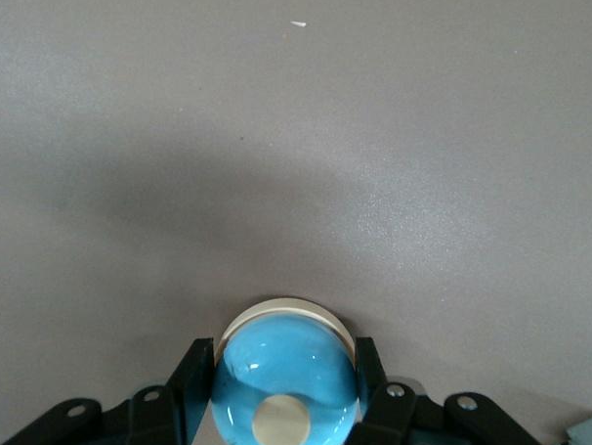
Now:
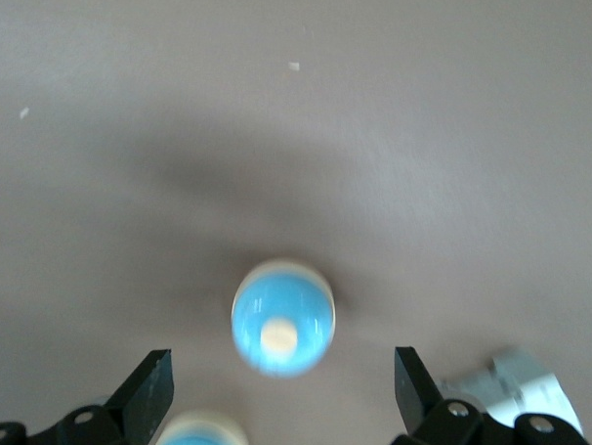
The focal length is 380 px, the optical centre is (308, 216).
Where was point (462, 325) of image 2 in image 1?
[524, 382]
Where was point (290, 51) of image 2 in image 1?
[294, 6]
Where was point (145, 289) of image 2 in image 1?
[79, 332]
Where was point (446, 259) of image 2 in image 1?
[502, 291]
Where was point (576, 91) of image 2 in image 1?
out of view
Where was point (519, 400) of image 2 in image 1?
out of view
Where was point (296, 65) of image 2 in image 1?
[301, 24]
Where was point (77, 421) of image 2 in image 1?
on the gripper
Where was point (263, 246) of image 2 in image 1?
[251, 272]
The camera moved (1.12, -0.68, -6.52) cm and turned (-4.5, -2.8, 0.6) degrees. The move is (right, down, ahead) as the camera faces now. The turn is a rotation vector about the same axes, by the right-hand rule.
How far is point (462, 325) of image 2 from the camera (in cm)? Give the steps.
Match in image 1: (524, 382)
Lens distortion: small
With the camera's turn undone = (524, 382) rotated by (4.5, 2.8, -0.6) degrees = (544, 349)
Disparity in x = 544 - 462 = 82 px
Pixels from centre = 544 - 308 = 236 px
Depth = (focal length * move right - pixels from centre * move ahead) / disparity = (380 * 1.12 - 236 * (-6.52)) / 82 = (425.6 - (-1538.72)) / 82 = 1964.32 / 82 = 24.0 cm
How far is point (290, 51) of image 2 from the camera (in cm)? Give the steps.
Match in image 1: (294, 6)
Lens distortion: small
With the camera's turn undone = (294, 6) rotated by (4.5, 2.8, -0.6) degrees = (310, -35)
Disparity in y = -35 - 51 = -86 px
Pixels from centre = -35 - 216 = -251 px
Depth = (focal length * move down - pixels from centre * move ahead) / disparity = (380 * (-0.68) - (-251) * (-6.52)) / (-86) = (-258.4 - 1636.52) / (-86) = -1894.92 / (-86) = 22.0 cm
